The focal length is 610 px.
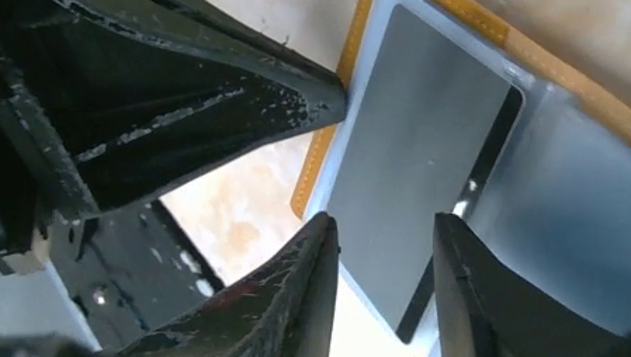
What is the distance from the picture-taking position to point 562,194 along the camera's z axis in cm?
14.4

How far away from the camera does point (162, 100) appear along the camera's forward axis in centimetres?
17.4

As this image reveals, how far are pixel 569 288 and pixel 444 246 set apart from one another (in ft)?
0.167

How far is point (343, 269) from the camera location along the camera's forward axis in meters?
0.215

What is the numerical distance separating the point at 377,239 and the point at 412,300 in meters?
0.022

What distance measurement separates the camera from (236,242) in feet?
0.900

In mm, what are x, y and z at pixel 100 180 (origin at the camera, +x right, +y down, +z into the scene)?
(-59, 0, 179)

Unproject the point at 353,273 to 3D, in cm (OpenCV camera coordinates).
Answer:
(1.4, 3.2, 21.0)

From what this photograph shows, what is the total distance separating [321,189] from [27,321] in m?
0.357

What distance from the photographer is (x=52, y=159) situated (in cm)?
16.3

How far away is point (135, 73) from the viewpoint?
0.542ft

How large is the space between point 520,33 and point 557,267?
0.061 m

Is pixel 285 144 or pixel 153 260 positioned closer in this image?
pixel 285 144

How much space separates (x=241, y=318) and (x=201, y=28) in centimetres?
9.7

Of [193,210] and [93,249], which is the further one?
[93,249]

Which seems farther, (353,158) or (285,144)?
(285,144)

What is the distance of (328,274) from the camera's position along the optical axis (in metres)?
0.120

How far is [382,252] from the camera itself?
0.196 metres

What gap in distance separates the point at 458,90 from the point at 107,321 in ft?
0.924

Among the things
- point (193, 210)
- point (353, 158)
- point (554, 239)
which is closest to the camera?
point (554, 239)

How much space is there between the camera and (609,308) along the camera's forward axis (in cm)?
14.0

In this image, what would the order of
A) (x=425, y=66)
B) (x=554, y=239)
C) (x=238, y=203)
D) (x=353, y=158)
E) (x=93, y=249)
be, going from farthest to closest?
(x=93, y=249), (x=238, y=203), (x=353, y=158), (x=425, y=66), (x=554, y=239)

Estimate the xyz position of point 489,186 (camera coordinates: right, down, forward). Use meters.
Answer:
(0.047, 0.002, 0.160)
